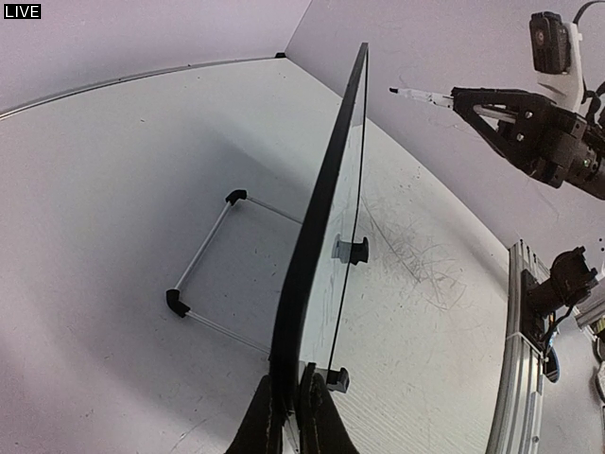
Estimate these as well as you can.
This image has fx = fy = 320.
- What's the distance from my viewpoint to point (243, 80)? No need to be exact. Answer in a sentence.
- From the lens, point (243, 80) is about 561 mm away.
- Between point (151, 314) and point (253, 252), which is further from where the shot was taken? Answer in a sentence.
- As for point (253, 252) and point (151, 314), the farther away is point (253, 252).
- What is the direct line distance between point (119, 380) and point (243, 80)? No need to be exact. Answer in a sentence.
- The segment joining point (119, 380) and point (243, 80) has a length of 530 mm.
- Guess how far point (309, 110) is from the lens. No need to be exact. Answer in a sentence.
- Measured from the camera, point (309, 110) is 596 mm away.
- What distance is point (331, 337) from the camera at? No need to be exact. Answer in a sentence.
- Measured from the camera, point (331, 337) is 303 mm away.
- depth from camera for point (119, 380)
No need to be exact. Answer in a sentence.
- Measured from the camera, point (119, 380) is 195 mm away.
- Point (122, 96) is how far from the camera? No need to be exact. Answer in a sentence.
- The depth at point (122, 96) is 395 mm.
